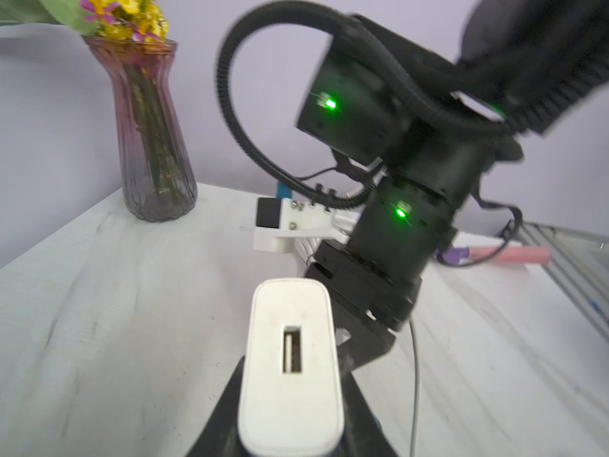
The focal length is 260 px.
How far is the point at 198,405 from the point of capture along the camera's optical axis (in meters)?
0.209

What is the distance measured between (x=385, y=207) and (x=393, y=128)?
1.86 inches

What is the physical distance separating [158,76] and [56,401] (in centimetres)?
31.5

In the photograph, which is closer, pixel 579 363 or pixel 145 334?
pixel 145 334

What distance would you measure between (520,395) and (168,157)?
0.471 m

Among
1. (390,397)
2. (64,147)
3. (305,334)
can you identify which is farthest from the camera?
(64,147)

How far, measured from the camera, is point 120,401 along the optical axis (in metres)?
0.202

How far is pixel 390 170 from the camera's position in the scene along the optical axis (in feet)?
0.588

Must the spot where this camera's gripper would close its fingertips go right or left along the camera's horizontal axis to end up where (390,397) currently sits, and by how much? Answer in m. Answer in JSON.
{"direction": "right", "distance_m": 0.081}

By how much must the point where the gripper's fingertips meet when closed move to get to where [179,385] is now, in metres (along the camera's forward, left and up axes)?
(0.122, 0.104, -0.077)

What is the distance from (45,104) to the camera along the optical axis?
316 mm

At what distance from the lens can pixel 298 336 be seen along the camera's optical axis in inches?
3.54

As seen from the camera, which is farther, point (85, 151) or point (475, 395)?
point (85, 151)

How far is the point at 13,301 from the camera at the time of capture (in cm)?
25.4

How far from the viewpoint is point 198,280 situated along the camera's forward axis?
307mm

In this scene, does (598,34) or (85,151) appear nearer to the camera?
(598,34)

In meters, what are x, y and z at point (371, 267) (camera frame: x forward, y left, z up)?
(0.181, -0.046, -0.025)

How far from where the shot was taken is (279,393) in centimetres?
7.6

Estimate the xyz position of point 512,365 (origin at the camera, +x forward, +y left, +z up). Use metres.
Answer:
(0.278, -0.217, -0.134)

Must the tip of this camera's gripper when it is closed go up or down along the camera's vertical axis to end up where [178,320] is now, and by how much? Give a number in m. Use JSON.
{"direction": "down", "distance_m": 0.040}

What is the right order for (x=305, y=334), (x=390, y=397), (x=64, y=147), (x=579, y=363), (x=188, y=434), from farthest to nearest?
1. (x=64, y=147)
2. (x=579, y=363)
3. (x=390, y=397)
4. (x=188, y=434)
5. (x=305, y=334)

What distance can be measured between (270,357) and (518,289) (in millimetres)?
424

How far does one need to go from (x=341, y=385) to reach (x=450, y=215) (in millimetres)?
137

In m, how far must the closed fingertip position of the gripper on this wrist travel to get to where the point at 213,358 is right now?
0.177

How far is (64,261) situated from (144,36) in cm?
26.4

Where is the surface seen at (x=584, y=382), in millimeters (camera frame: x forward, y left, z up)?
(274, -285, -147)

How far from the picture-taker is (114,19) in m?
0.248
